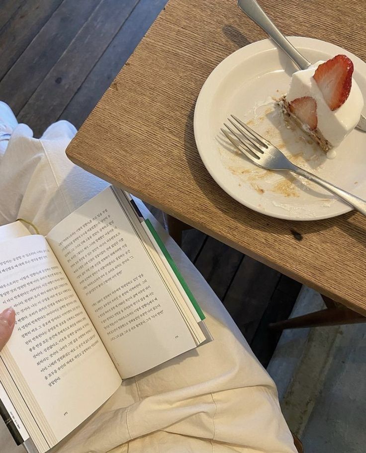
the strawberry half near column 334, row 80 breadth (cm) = 3.4
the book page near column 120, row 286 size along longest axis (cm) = 17.8
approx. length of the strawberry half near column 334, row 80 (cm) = 4.9
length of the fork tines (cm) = 4.6
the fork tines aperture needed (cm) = 2.3
